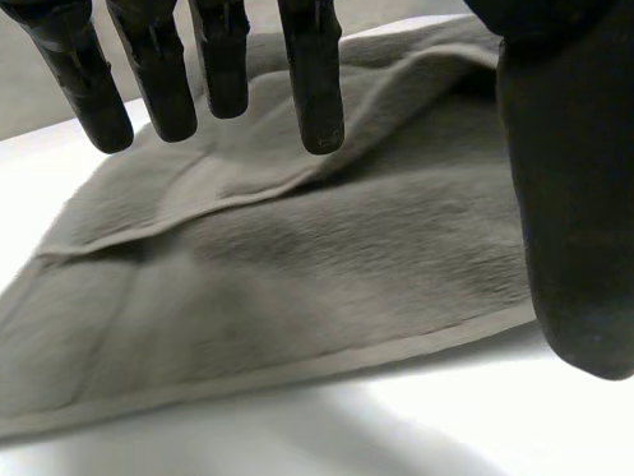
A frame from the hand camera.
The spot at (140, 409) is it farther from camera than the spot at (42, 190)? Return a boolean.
False
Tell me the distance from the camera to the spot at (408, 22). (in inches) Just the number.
38.0
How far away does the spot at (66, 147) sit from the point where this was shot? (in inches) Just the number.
21.0
